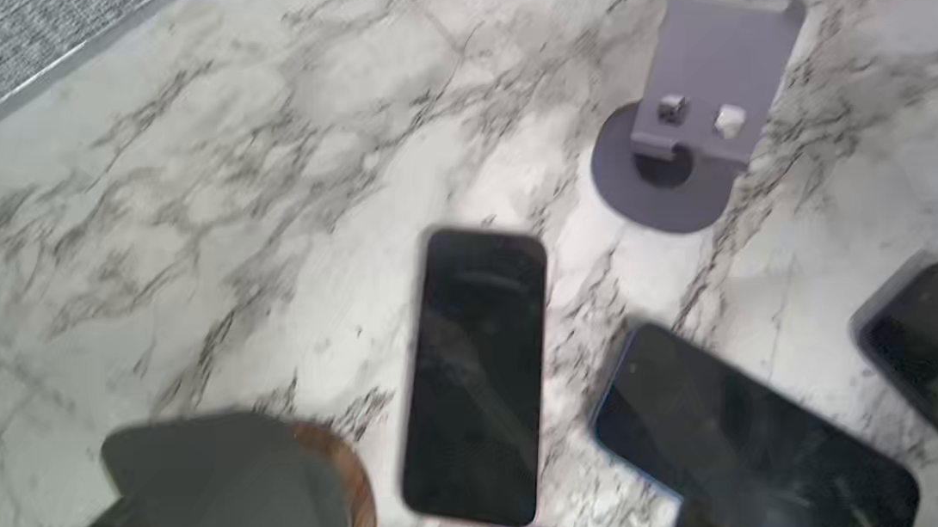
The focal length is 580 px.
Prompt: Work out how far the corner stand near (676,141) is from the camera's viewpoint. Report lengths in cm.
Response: I'd estimate 29.6 cm.

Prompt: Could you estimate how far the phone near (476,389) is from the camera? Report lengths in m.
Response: Roughly 0.309 m.

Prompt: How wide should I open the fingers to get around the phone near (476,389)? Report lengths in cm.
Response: 6.8 cm, roughly.

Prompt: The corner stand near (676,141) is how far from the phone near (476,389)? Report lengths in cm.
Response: Somewhere around 15.9 cm.

